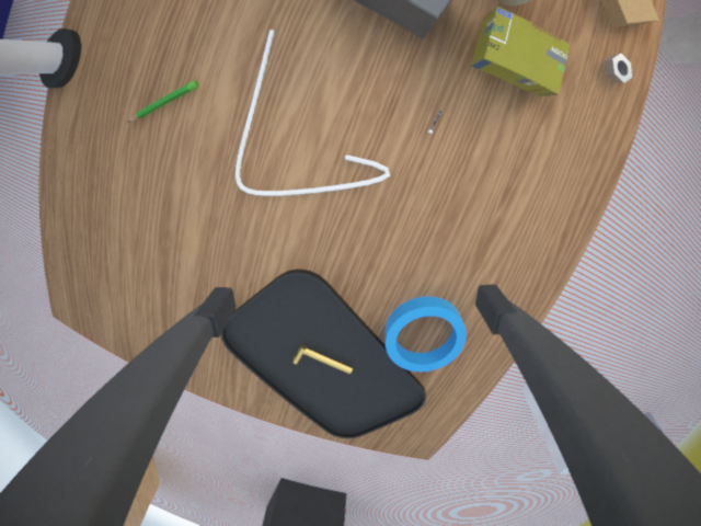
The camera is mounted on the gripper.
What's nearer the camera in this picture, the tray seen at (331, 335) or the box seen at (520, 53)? the box
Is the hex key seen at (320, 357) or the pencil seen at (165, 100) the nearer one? the pencil
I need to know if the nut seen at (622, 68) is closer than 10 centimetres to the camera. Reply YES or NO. NO
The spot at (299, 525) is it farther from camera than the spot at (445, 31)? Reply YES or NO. YES
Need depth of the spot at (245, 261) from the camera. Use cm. ~37.4 centimetres
